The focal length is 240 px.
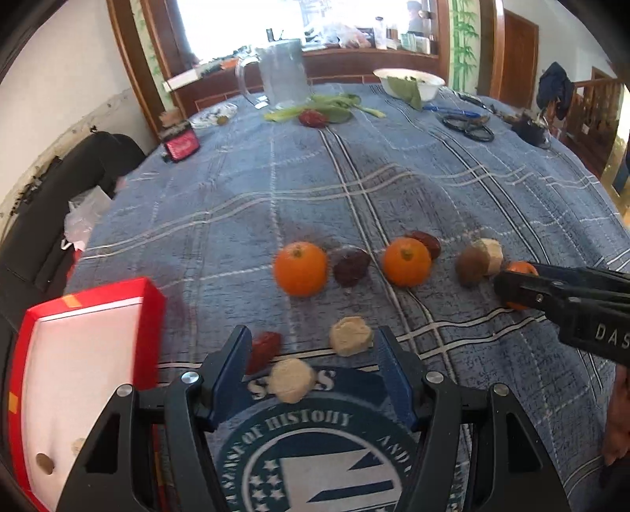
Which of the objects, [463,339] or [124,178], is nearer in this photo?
[463,339]

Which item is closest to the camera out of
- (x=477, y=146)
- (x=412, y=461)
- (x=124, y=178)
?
(x=412, y=461)

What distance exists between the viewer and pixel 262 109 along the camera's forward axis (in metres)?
0.41

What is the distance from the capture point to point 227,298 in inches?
6.52

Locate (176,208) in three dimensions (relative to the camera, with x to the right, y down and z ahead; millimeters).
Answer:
(-159, -68, 247)

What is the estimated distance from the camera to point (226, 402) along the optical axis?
0.243ft

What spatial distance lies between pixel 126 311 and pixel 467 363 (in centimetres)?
25.8

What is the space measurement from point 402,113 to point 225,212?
13.18 inches

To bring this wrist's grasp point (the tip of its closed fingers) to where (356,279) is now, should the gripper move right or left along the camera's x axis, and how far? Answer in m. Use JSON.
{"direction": "right", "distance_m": 0.028}

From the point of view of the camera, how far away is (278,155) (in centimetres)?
27.8

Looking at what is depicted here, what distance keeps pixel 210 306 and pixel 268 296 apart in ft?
0.14

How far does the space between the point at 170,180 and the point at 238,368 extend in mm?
315

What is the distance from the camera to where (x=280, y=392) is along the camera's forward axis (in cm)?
11.3

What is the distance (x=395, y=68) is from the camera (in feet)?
2.10

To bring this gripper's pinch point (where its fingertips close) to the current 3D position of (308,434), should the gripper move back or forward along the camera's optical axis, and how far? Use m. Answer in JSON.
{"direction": "back", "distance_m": 0.023}

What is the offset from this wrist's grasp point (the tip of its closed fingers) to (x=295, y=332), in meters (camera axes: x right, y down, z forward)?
(-0.010, 0.006, 0.015)

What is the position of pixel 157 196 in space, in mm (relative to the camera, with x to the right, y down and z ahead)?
(-212, -96, 274)

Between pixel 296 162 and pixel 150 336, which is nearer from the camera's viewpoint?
pixel 150 336

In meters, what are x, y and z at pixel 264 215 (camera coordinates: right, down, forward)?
(-0.043, -0.046, 0.211)

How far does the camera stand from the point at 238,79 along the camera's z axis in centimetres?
30.5

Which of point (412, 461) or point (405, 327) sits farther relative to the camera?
point (405, 327)

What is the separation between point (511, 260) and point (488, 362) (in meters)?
0.09

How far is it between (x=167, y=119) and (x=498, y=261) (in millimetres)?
444

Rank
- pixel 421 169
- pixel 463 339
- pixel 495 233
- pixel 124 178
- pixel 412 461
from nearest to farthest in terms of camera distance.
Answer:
pixel 412 461 < pixel 463 339 < pixel 495 233 < pixel 421 169 < pixel 124 178

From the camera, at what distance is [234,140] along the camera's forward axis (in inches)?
13.31

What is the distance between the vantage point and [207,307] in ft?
0.54

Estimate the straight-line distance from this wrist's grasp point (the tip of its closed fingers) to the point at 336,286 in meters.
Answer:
0.04
